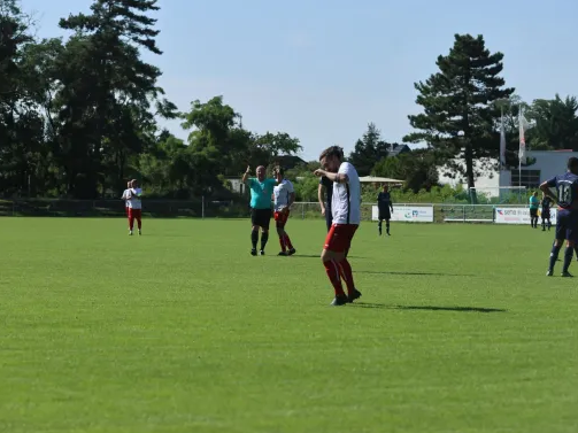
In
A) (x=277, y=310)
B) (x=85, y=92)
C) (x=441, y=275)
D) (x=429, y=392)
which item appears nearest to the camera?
(x=429, y=392)

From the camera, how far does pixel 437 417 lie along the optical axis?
561cm

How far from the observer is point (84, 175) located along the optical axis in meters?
78.9

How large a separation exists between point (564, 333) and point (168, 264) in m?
10.5

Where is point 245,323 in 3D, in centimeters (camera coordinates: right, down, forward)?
(-42, 102, 951)

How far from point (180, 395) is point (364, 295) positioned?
6771 mm

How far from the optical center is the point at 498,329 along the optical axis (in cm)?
932

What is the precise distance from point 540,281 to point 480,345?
283 inches

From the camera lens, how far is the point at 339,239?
11558 millimetres

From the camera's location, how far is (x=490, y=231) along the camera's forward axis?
1750 inches

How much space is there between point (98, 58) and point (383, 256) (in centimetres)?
5972

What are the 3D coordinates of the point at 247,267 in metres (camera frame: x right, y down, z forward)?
(-0.74, 0.91, 17.82)

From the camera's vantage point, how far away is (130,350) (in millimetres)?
7805

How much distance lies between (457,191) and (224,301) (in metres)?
63.9

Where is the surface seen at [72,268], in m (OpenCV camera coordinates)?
(-3.74, 0.90, 17.17)

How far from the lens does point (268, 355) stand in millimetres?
7621

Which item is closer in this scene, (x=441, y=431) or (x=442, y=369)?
(x=441, y=431)

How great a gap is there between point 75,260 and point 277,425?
14.8 metres

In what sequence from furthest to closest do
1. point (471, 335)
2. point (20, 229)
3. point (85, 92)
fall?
point (85, 92) > point (20, 229) > point (471, 335)

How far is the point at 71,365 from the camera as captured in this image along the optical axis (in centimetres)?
711

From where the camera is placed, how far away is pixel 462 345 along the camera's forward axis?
27.2 ft

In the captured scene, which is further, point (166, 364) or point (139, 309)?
point (139, 309)

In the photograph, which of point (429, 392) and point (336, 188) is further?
point (336, 188)
